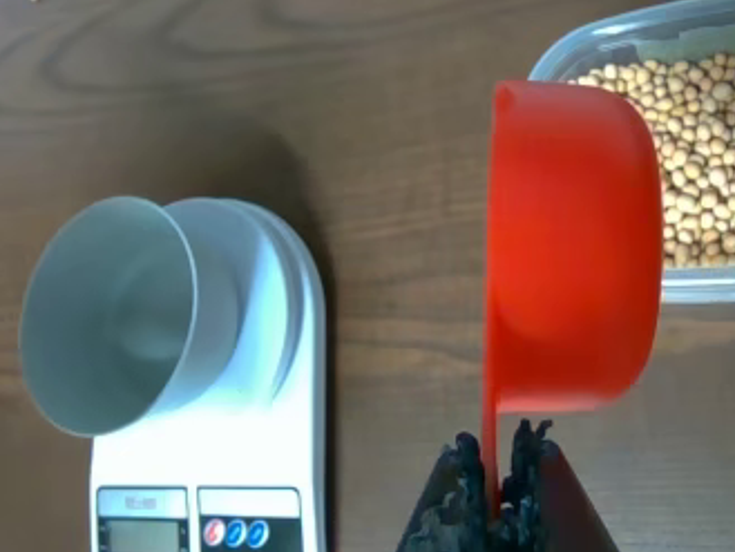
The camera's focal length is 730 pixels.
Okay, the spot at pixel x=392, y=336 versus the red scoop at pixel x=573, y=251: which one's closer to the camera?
The nearer to the camera, of the spot at pixel x=392, y=336 and the red scoop at pixel x=573, y=251, is the red scoop at pixel x=573, y=251.
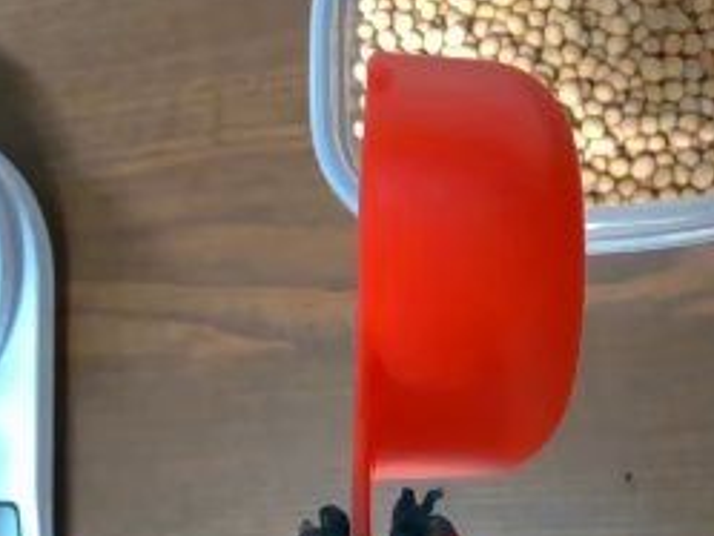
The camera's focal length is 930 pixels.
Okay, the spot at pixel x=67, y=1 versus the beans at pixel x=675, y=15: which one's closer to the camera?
The nearer to the camera, of the spot at pixel x=67, y=1 and the beans at pixel x=675, y=15, is the beans at pixel x=675, y=15.
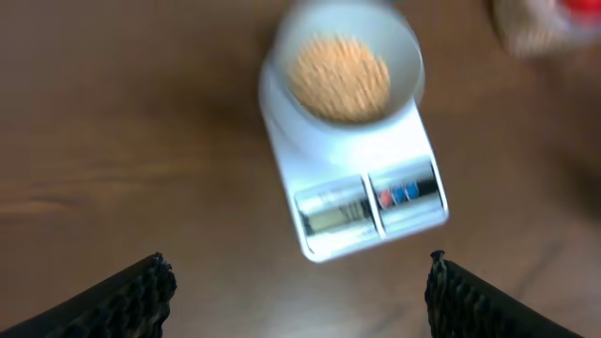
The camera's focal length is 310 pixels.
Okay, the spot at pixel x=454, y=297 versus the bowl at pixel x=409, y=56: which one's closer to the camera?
The nearer to the camera, of the spot at pixel x=454, y=297 and the bowl at pixel x=409, y=56, is the spot at pixel x=454, y=297.
